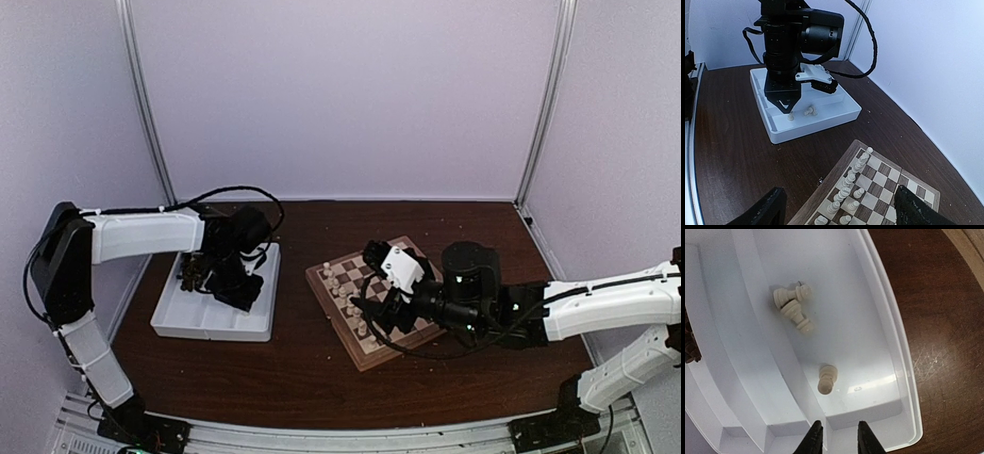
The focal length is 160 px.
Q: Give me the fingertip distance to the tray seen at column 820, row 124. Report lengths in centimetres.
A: Approx. 30.2 cm.
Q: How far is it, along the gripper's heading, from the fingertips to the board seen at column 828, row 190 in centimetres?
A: Approx. 12.8 cm.
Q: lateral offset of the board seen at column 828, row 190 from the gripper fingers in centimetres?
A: 1.8 cm left.
